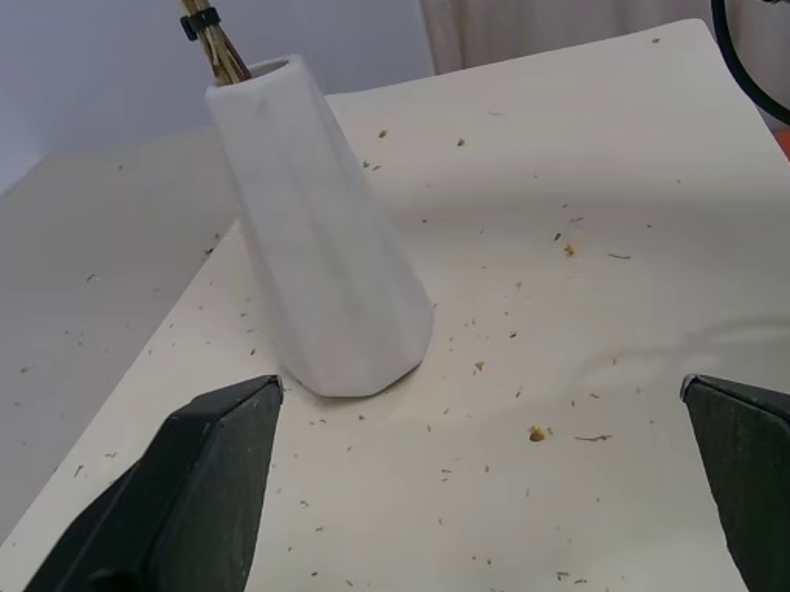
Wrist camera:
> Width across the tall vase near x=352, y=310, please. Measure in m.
My estimate is 0.056m.
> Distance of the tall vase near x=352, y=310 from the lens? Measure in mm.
I'd say 258mm.
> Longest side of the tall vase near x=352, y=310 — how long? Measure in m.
Roughly 0.138m.
